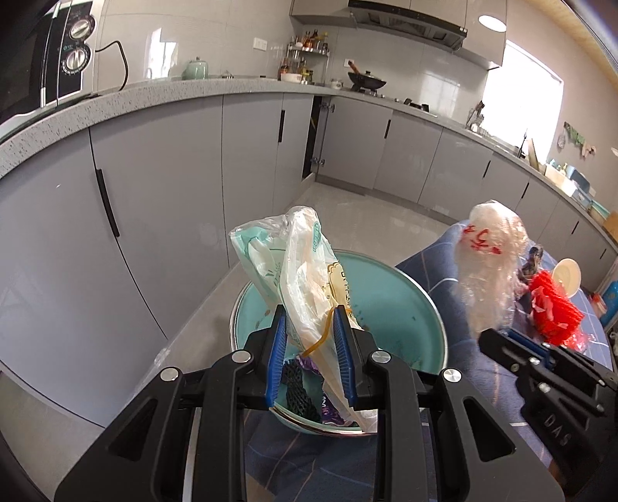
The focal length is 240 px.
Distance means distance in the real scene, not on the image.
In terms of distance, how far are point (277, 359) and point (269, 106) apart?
0.908 meters

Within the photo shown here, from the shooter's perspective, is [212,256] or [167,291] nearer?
[167,291]

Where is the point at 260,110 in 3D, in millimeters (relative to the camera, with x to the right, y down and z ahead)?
(-171, -504, 715)

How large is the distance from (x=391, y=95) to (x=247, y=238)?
224.3 cm

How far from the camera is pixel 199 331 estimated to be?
2.478 feet

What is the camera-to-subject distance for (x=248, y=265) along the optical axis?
13.2 centimetres

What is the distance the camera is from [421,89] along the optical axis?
61.79 inches

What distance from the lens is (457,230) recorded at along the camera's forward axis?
0.372m

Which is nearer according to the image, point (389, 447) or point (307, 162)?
point (389, 447)

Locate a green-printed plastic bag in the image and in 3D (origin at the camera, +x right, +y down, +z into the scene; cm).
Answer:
(286,263), at (-1.1, 0.5, 12.0)

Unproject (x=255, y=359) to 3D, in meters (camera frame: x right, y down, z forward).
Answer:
(-0.019, 0.038, 0.079)

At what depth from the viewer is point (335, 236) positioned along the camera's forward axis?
54.28 inches

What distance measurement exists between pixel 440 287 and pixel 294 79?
161.3cm

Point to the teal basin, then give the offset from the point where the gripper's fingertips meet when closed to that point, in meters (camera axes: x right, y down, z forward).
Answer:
(390, 294), offset (0.107, 0.017, 0.167)

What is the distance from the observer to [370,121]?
4.789 feet

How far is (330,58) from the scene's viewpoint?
1.638 metres

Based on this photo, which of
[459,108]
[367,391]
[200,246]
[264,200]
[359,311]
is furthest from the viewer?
[459,108]

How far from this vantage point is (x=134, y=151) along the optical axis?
13.53 inches

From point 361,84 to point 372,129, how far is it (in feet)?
1.346
